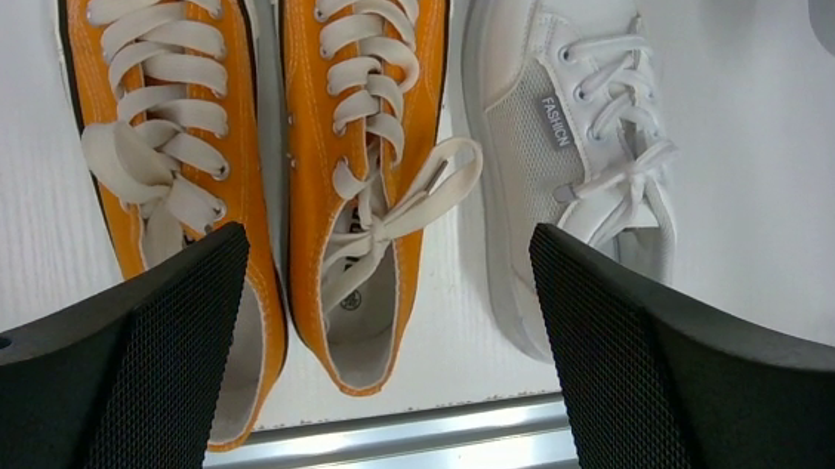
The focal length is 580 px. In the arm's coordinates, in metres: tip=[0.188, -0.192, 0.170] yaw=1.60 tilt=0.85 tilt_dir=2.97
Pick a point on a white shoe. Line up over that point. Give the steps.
White shoe: at (563, 110)
Where the gripper would land: (340, 205)
Offset right in the picture ≈ 0.105 m
Offset up in the picture ≈ 0.041 m
Picture right, in the arm's axes = (cos(yaw), sin(yaw)) = (cos(1.60), sin(1.60)) = (-0.029, 1.000)
Picture up, in the arm's axes = (-sin(yaw), cos(yaw)) = (-1.000, -0.029)
Move = offset right × picture right + offset up × picture up = 0.105 × (-0.029, 1.000) + 0.041 × (-1.000, -0.029) = (-0.044, 0.104) m
New position = tip + move = (0.188, -0.192) + (-0.044, 0.104) = (0.144, -0.088) m
Distance to move = √((-0.044)² + 0.104²) = 0.113 m
Lined up to begin with (within 0.02 m)? 0.113 ≥ 0.02, so no
